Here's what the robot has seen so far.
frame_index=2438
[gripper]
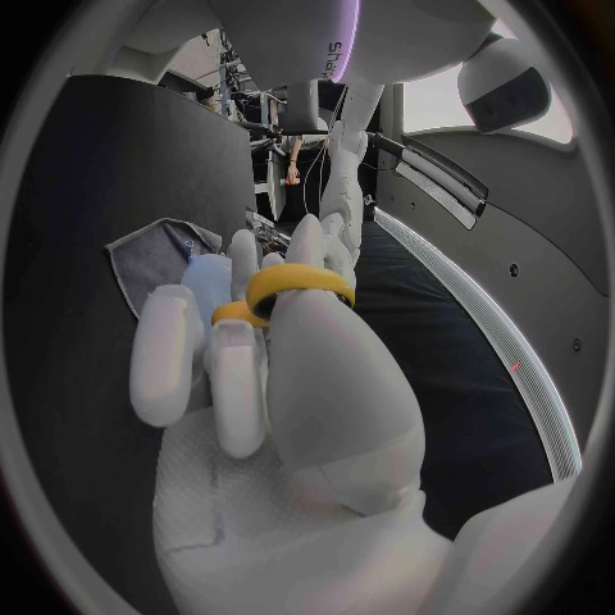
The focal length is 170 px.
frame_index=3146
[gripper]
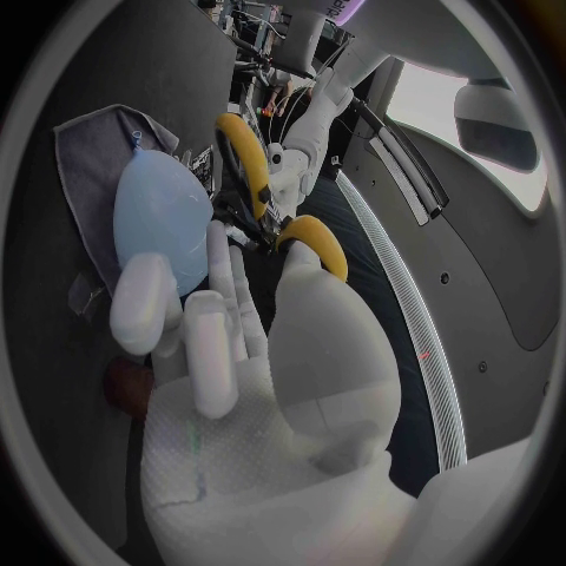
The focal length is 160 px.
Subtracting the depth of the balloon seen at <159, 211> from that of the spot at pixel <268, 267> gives 92.9 cm.
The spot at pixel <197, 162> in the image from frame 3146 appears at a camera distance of 43.6 cm.
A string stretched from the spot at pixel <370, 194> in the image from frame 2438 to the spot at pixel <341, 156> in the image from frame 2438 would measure 274.6 cm.
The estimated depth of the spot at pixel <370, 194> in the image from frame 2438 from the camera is 261.7 cm.
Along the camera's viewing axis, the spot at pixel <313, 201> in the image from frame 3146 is 186.0 cm out.
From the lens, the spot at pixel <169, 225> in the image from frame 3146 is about 17.2 cm away.
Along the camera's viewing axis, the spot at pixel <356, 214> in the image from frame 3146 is 206.4 cm out.
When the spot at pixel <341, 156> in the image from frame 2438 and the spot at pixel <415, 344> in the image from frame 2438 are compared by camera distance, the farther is the spot at pixel <415, 344> in the image from frame 2438.
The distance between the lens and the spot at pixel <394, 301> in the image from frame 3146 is 129.8 cm.
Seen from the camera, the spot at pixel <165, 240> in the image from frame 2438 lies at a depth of 23.1 cm.
